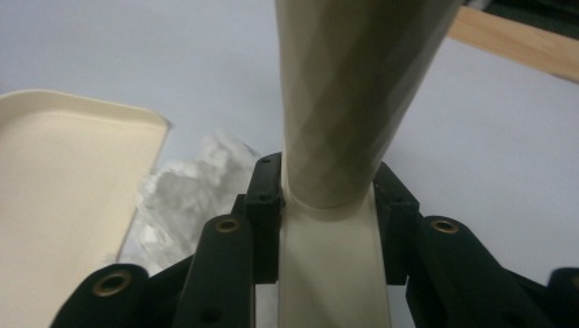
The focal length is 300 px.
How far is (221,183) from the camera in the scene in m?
0.13

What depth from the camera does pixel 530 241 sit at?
0.16 meters

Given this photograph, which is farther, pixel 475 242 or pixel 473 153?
pixel 473 153

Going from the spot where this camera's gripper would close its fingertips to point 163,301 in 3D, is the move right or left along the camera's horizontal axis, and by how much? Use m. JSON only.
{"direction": "left", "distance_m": 0.036}

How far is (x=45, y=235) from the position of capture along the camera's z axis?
169mm

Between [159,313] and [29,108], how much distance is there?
0.798ft

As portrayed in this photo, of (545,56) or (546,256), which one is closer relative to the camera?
(546,256)

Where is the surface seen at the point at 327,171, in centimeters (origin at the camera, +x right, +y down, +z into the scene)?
(0.8, 0.2, 6.4)

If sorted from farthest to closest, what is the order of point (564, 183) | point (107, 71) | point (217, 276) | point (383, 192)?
point (107, 71)
point (564, 183)
point (383, 192)
point (217, 276)

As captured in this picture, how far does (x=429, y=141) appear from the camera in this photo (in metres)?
0.20

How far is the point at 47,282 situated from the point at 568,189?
11.92 inches

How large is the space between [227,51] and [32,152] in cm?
16.1

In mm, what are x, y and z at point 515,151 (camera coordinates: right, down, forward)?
(150, -8, 195)

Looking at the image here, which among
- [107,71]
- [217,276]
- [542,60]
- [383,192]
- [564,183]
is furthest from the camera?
[542,60]

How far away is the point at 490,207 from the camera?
0.572 feet

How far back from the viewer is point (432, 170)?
0.618 feet

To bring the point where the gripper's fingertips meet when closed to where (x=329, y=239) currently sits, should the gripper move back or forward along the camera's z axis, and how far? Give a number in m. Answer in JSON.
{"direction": "back", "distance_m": 0.034}

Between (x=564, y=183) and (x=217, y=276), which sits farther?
(x=564, y=183)

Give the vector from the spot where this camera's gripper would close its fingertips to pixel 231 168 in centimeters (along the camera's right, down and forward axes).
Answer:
(-3.7, -0.4, 3.1)

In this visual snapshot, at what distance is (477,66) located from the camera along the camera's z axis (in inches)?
9.48

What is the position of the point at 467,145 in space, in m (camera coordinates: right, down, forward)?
(0.120, -0.012, 0.198)

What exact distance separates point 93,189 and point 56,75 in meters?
0.12

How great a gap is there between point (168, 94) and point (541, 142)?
267 mm

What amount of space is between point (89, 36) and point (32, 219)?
0.585 feet

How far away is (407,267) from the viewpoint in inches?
3.05

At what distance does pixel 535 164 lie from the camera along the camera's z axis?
0.19 m

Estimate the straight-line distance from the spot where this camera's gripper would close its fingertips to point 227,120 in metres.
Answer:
0.12
